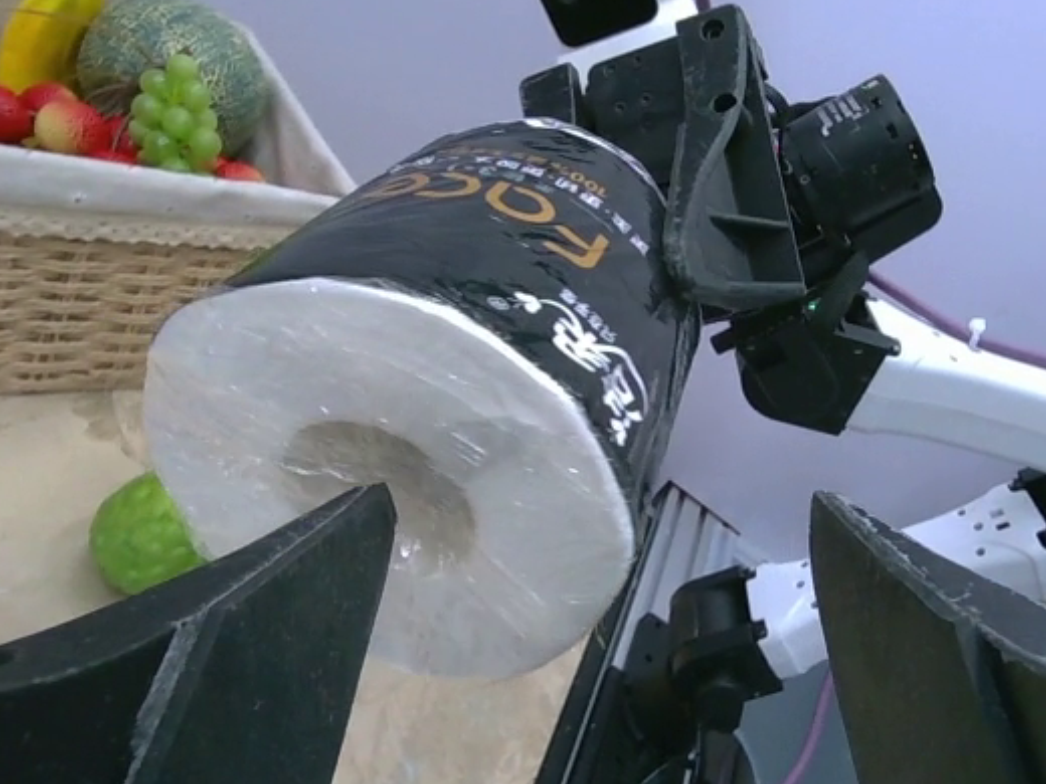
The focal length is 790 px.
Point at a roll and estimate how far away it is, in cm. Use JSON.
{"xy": [469, 340], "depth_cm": 12.8}
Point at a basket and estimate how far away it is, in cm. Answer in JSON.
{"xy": [97, 248], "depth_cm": 46.2}
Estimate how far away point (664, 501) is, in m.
0.829
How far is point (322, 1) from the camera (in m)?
0.730
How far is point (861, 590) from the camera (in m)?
0.113
